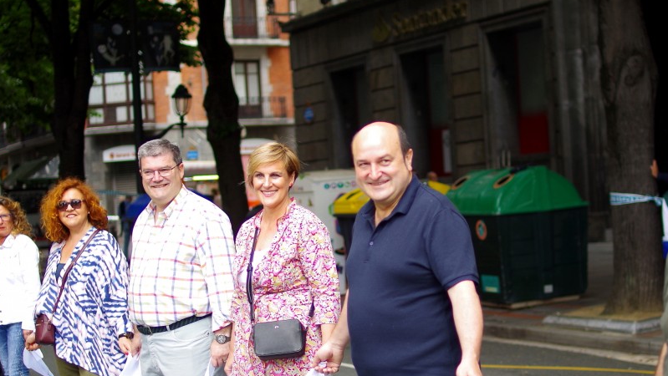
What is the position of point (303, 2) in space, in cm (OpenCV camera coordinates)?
(-86, -536, 3093)

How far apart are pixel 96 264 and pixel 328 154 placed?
80.4ft

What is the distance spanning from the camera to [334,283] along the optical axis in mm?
4751

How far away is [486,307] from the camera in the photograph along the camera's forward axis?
550 inches

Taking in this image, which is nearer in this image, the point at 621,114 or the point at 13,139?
the point at 621,114

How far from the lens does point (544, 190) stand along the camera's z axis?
1345 cm

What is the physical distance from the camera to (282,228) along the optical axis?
4.78 metres

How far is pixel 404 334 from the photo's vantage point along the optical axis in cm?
386

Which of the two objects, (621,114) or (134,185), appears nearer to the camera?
(621,114)

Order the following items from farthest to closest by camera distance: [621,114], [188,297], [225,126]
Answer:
1. [225,126]
2. [621,114]
3. [188,297]

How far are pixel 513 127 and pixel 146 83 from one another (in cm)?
3116

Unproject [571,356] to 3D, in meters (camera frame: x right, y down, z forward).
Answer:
(2.36, 1.68, 10.61)

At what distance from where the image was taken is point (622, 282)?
11.6 metres

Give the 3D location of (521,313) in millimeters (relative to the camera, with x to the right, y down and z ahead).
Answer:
(2290, 1539, 13047)

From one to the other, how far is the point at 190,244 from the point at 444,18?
20.4 m

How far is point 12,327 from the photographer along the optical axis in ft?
25.1

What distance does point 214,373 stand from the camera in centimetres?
520

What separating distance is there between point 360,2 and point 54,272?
22.4 meters

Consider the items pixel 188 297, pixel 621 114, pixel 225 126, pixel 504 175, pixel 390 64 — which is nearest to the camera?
pixel 188 297

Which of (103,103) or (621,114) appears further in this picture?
(103,103)

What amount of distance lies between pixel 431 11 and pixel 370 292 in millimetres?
22019

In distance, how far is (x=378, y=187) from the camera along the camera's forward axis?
394 centimetres

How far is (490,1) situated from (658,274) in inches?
520
